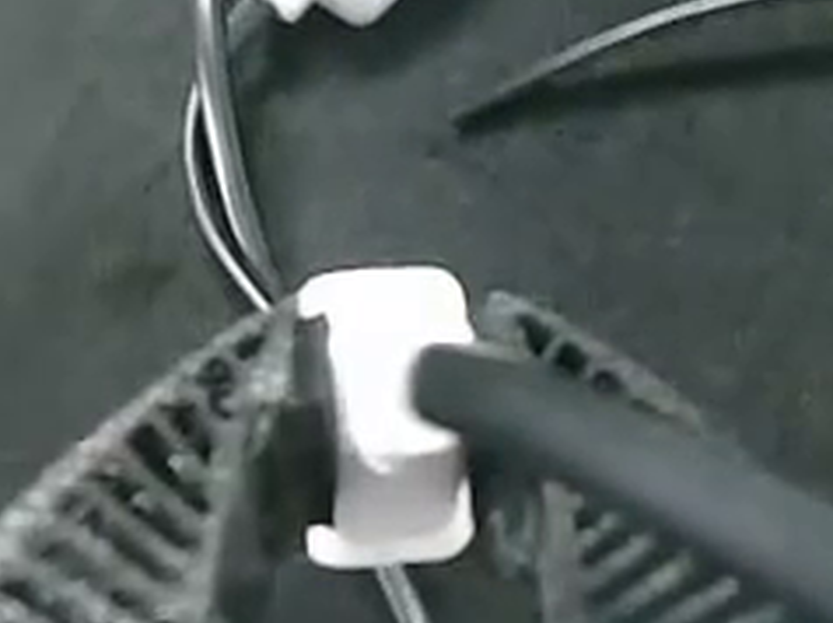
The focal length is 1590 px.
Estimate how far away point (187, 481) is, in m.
0.11
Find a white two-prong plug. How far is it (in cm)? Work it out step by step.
Pixel: (383, 446)
Endpoints: (381, 267), (398, 564)
Apparent span = sqrt((398 - 381)**2 + (564 - 267)**2) = 297 px
Actual span ~ 2.5 cm
Depth = focal length * actual span / apparent span = 1590 * 2.5 / 297 = 13.4 cm
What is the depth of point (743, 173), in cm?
23.9
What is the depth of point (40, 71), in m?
0.26
